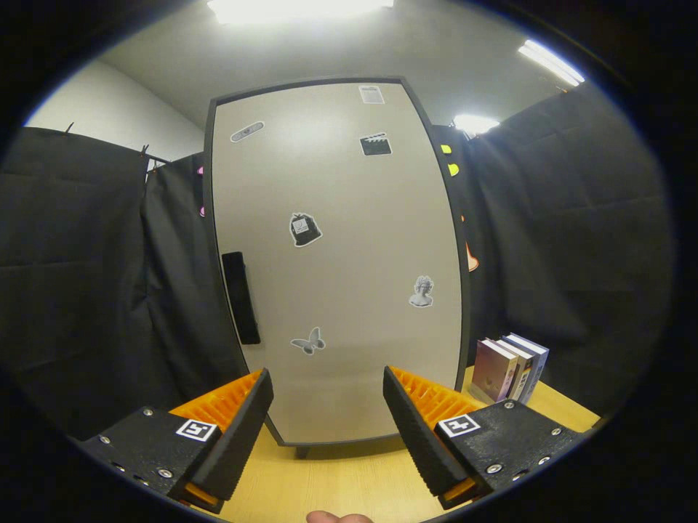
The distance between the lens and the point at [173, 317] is 29.2in.
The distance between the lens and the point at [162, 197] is 33.5in.
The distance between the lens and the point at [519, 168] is 31.7in.
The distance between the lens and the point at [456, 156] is 42.4in.
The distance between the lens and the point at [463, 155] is 42.3in.
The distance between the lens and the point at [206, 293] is 31.8in.
